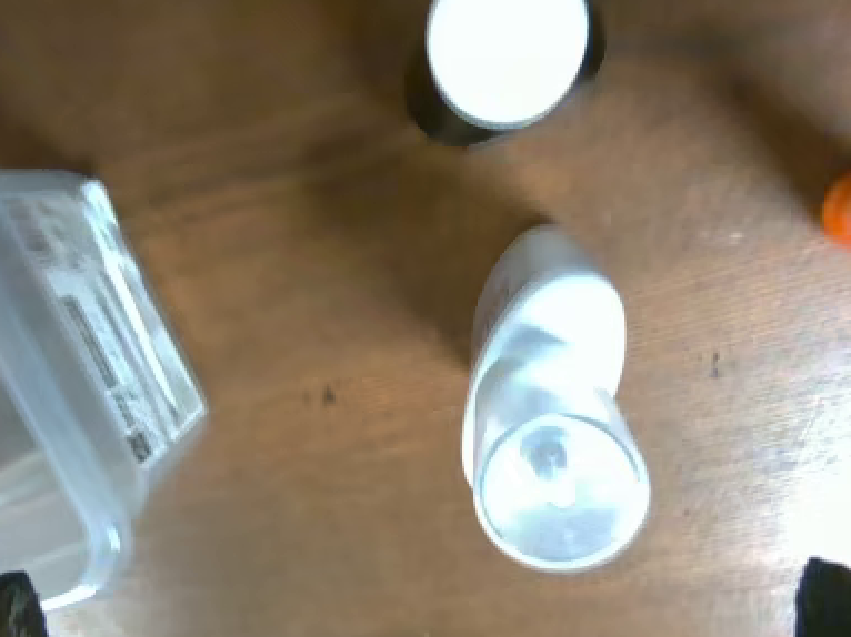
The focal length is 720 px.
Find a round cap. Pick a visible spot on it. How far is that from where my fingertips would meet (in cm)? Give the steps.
Where the fingertips would meet: pixel (389, 612), depth ≈ 9.5 cm
Round cap: pixel (509, 18), depth ≈ 13.2 cm
Forward = object depth − fingertip depth = 13.2 − 9.5 = 3.7 cm
Right of the fingertips ≈ 2.2 cm
Down from the fingertips ≈ -9.6 cm
Distance = √(forward² + right² + down²) = √(3.7² + 2.2² + (-9.6)²) = 10.5 cm
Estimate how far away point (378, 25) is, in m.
0.240
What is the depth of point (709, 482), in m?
0.268
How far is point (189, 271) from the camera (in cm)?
27.4
